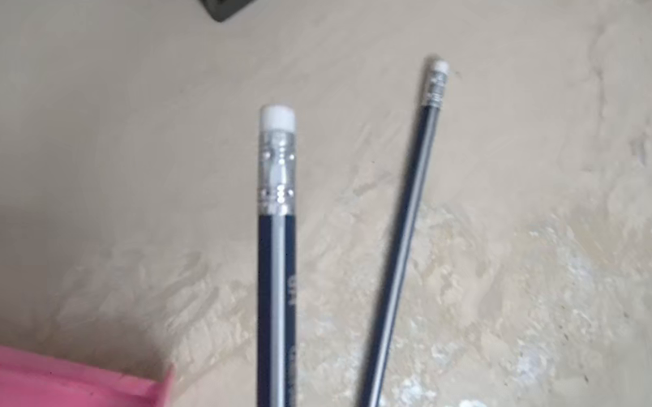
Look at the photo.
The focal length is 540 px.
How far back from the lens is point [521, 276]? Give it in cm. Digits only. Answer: 22.3
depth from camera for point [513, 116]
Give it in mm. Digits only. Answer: 234
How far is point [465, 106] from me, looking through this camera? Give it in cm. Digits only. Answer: 23.2
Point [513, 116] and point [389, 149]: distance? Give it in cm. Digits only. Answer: 5.5
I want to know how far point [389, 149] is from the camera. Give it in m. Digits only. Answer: 0.224
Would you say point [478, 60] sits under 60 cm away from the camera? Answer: yes
